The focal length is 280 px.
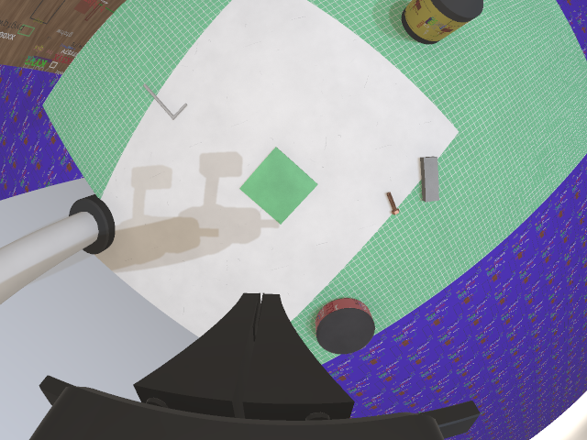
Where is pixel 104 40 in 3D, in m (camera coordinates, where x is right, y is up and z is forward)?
(-0.282, 0.271, 0.289)

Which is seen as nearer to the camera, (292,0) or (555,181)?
(292,0)

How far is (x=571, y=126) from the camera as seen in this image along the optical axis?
302 mm

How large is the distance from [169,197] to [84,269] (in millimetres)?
409

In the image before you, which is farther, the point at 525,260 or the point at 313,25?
the point at 525,260

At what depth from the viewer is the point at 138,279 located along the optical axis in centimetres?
38.5

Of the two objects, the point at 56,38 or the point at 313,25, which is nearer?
the point at 313,25

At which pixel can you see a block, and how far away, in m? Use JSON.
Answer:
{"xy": [429, 179], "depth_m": 0.327}

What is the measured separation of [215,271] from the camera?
37.8 cm

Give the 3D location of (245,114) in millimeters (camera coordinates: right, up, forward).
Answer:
(-59, 130, 322)

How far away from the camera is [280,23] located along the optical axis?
0.290m

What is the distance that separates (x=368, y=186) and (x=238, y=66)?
22.3 cm

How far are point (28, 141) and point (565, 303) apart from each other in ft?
12.147

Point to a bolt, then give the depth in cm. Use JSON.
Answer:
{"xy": [393, 203], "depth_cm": 34.1}

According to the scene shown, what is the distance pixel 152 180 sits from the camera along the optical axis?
345 mm

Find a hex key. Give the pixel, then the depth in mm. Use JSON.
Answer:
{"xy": [162, 105], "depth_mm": 315}

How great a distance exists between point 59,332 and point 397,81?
71.6cm

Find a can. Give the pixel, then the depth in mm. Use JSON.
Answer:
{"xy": [344, 326], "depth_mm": 359}

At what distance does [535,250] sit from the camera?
46.35 inches

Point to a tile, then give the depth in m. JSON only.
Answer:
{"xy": [278, 185], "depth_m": 0.342}

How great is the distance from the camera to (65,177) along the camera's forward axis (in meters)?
1.114

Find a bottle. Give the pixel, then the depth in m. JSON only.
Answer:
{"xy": [443, 8], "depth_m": 0.198}

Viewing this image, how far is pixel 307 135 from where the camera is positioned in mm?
328
